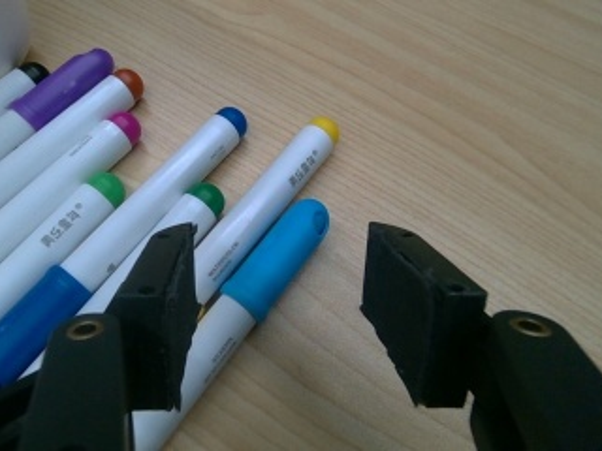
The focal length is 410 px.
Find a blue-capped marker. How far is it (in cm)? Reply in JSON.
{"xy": [253, 288], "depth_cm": 13.1}
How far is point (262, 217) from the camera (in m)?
0.144
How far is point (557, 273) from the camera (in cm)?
15.1
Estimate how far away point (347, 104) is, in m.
0.184
